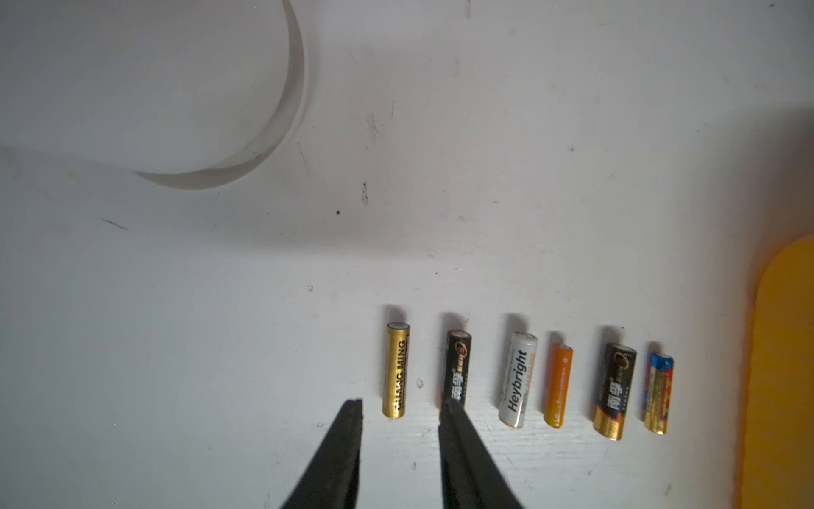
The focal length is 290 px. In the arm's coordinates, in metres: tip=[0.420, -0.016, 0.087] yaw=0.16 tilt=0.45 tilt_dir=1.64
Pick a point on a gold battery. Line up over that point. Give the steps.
Gold battery: at (397, 327)
Where the gripper would land: (398, 343)
Gap right in the image ≈ -0.001 m
Gap up in the image ≈ 0.008 m
Image right, in the arm's axes = (cos(yaw), sin(yaw)) = (cos(0.16), sin(0.16)) = (0.987, 0.159)
Image up, in the arm's axes = (-sin(yaw), cos(yaw)) = (-0.159, 0.987)
Move = gap right · image right + gap up · image up = -0.001 · (0.987, 0.159) + 0.008 · (-0.159, 0.987) = (-0.002, 0.008) m
New position = tip + move = (0.420, -0.016) + (-0.002, 0.008) = (0.418, -0.008) m
Length of the move = √((-0.002)² + 0.008²) = 0.008 m
Lined up before the move (within 0.02 m)? 0.008 < 0.02, so yes
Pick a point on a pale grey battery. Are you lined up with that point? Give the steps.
Pale grey battery: at (524, 342)
Where the gripper would land: (398, 343)
Gap right in the image ≈ 0.070 m
Gap up in the image ≈ 0.001 m
Image right, in the arm's axes = (cos(yaw), sin(yaw)) = (cos(0.16), sin(0.16)) = (0.987, 0.159)
Image up, in the arm's axes = (-sin(yaw), cos(yaw)) = (-0.159, 0.987)
Move = gap right · image right + gap up · image up = 0.070 · (0.987, 0.159) + 0.001 · (-0.159, 0.987) = (0.069, 0.012) m
New position = tip + move = (0.420, -0.016) + (0.069, 0.012) = (0.489, -0.004) m
Length of the move = √(0.069² + 0.012²) = 0.070 m
Lined up (within 0.02 m)? 0.070 ≥ 0.02, so no
